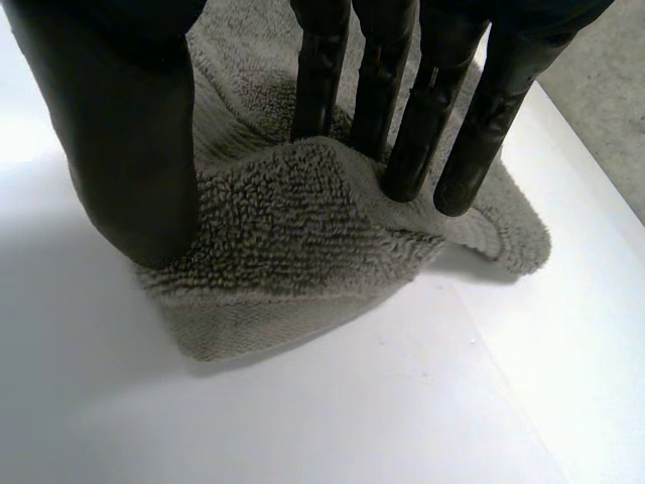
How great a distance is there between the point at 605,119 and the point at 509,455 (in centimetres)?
59.9

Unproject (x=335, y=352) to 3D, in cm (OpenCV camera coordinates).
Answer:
(0.6, 4.1, 14.5)

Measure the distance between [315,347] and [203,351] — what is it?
4.1 cm

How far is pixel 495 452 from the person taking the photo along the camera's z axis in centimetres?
16.9

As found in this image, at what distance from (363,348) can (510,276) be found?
0.141m

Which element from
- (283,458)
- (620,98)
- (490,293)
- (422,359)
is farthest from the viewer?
(620,98)

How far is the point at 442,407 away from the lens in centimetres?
16.3

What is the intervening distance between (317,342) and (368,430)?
0.035 meters

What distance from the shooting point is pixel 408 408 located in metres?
0.153

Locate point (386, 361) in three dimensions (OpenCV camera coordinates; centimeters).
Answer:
(2.7, 4.8, 15.6)

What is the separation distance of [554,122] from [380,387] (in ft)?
1.852

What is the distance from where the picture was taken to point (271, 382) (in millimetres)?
128

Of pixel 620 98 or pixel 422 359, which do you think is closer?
pixel 422 359

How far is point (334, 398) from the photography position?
13.7 cm

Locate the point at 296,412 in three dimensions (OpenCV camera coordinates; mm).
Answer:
(-7, 56, 128)

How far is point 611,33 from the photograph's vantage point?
0.561 meters

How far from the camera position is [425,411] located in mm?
156

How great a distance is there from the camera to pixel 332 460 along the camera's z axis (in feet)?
0.416

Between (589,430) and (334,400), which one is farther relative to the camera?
(589,430)

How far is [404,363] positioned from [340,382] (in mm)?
34

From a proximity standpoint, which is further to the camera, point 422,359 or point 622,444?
point 622,444

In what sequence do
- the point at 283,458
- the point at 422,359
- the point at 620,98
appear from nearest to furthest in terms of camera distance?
the point at 283,458, the point at 422,359, the point at 620,98

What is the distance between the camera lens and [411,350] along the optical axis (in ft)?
0.544
